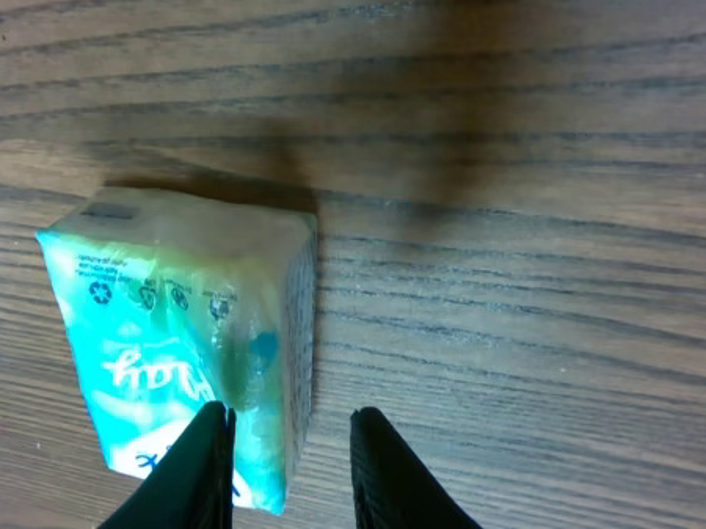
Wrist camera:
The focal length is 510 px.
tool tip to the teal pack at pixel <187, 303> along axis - 0.008 metres
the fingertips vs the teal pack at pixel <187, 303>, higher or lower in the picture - lower
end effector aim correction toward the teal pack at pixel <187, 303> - left 0.021 metres, up 0.023 metres
